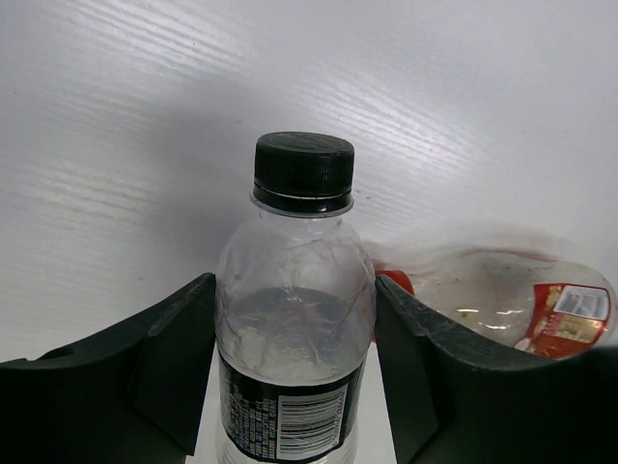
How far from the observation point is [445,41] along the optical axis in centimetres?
18.8

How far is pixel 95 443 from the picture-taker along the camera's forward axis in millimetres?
67

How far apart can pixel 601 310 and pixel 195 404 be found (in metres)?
0.224

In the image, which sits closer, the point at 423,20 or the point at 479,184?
the point at 423,20

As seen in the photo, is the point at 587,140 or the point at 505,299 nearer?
the point at 505,299

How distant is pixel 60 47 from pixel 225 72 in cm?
6.5

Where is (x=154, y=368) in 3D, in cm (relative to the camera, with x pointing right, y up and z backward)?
(-3.7, -3.1, -8.8)

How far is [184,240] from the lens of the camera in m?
0.189

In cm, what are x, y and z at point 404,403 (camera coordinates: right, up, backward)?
(2.4, -4.4, -9.9)

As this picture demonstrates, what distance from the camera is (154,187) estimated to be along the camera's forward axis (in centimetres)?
17.6

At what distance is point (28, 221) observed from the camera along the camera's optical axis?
0.549ft

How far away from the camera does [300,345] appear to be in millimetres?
118

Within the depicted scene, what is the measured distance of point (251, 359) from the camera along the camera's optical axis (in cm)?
11.9

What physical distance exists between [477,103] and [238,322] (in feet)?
0.568

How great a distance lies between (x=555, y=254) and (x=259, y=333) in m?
0.234

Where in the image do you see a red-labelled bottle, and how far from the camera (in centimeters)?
(526, 306), 20.3 centimeters

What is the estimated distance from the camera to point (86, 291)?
0.185 m

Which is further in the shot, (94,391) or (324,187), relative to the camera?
(324,187)
